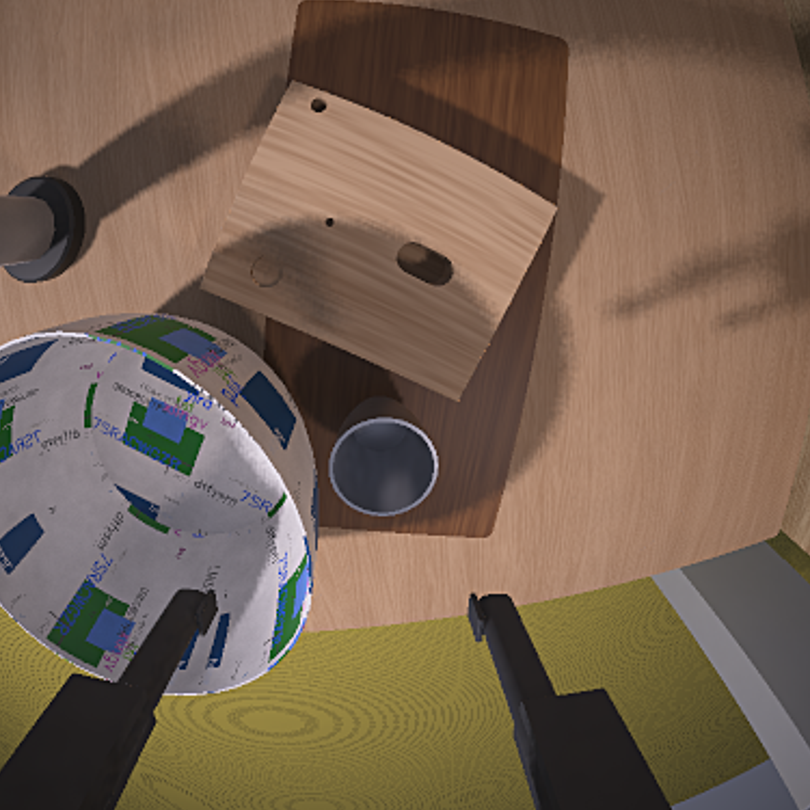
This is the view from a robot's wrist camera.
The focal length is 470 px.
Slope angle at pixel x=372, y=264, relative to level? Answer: 0 degrees
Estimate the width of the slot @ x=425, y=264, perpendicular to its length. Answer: 2.0 cm
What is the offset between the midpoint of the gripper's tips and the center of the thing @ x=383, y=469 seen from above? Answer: 2.7 cm
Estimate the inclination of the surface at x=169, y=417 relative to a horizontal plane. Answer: 0 degrees
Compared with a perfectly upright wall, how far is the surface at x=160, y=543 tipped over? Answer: 21 degrees
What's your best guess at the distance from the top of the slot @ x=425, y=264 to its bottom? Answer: 3.3 cm
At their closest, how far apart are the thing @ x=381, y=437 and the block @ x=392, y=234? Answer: 2.0 cm
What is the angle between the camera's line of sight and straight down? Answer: 19 degrees
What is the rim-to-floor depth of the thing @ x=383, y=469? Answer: 7.6 cm
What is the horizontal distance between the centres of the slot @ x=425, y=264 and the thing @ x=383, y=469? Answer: 12.7 cm
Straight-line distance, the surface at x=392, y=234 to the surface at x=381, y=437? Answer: 16.0 cm
